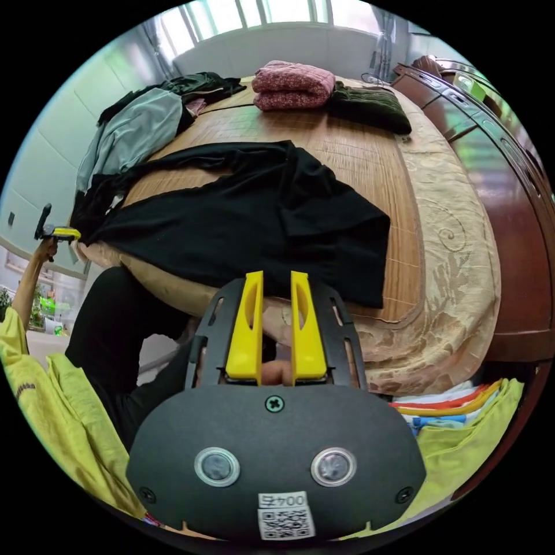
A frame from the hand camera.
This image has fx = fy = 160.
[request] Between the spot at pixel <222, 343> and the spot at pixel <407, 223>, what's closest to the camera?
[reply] The spot at pixel <222, 343>.
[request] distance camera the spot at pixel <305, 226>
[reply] 25.3 cm.
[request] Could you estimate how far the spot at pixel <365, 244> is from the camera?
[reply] 23.8 cm.
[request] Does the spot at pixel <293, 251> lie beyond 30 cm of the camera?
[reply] No.
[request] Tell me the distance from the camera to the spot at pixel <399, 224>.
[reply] 25.0 cm.
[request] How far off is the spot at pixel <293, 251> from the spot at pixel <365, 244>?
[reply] 12.1 cm.
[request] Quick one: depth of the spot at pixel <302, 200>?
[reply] 26.5 cm.
